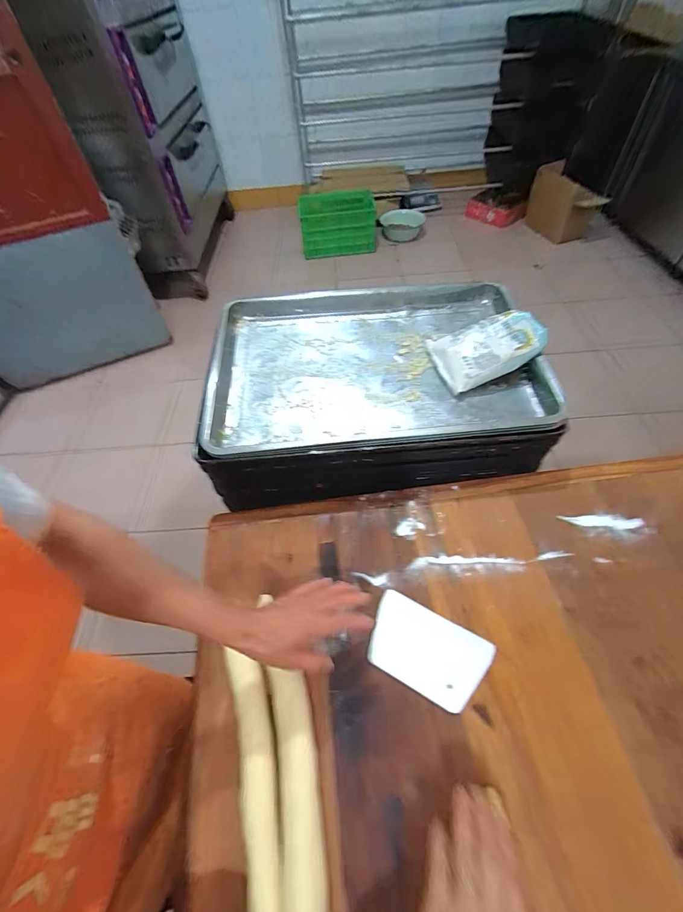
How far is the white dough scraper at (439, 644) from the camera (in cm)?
49.3
